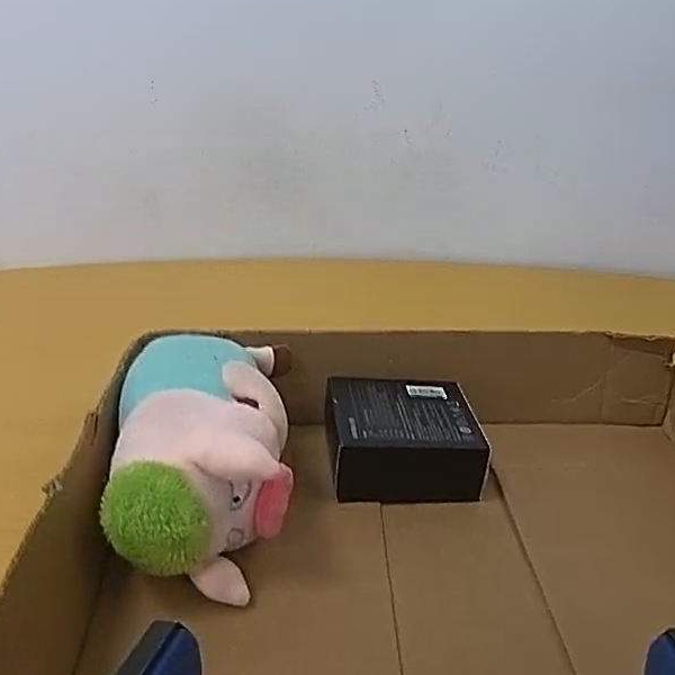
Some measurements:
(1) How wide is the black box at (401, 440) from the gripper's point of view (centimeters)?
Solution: 10.6
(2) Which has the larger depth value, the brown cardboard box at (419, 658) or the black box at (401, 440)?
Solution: black box
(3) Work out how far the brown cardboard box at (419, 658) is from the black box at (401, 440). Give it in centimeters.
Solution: 15.2
